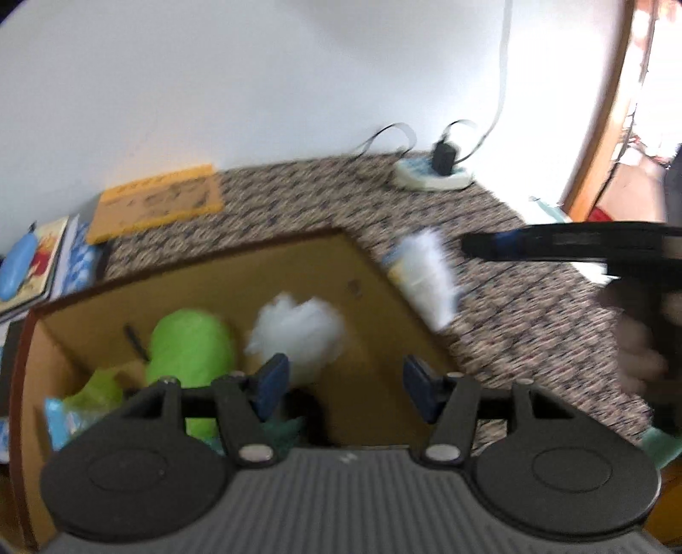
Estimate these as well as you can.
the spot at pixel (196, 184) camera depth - 53 centimetres
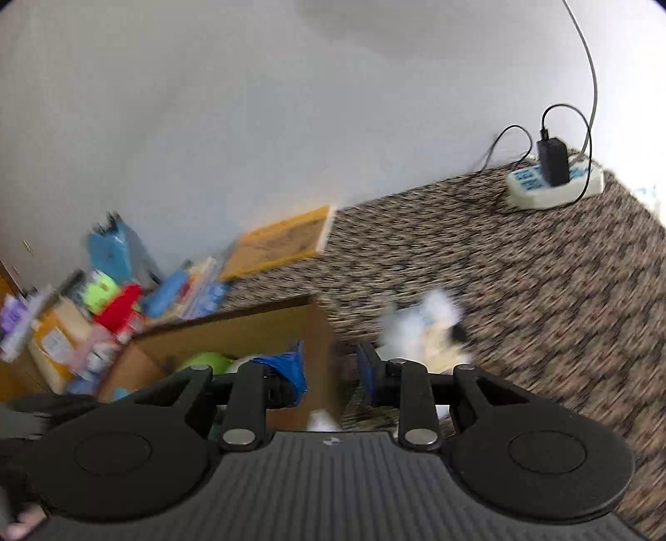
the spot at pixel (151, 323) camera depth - 65 centimetres
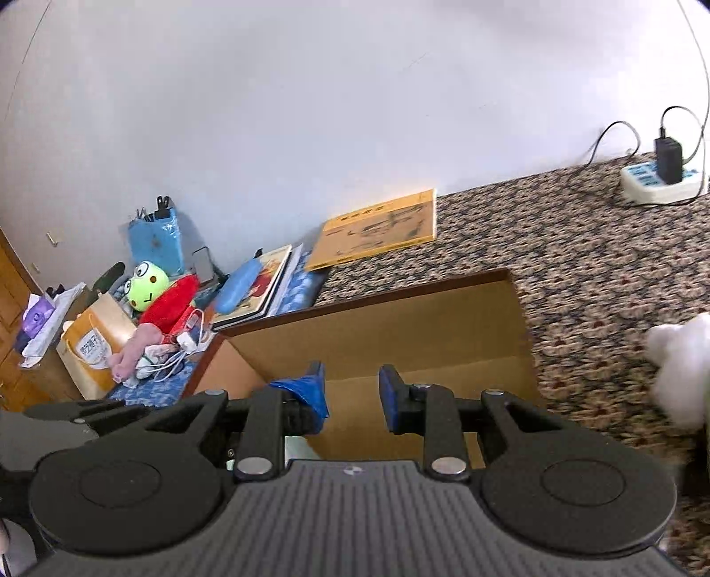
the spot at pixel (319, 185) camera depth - 71 centimetres
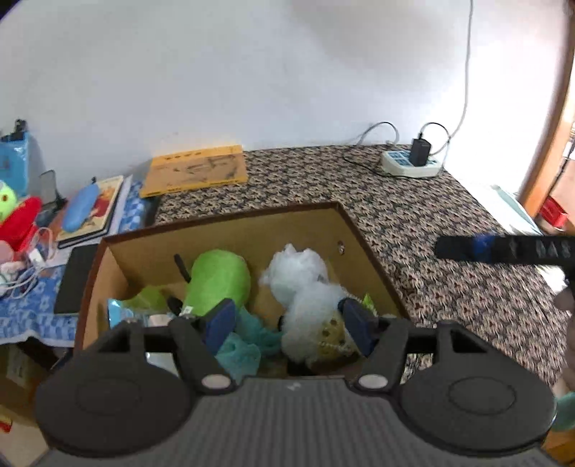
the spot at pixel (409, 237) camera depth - 47 centimetres
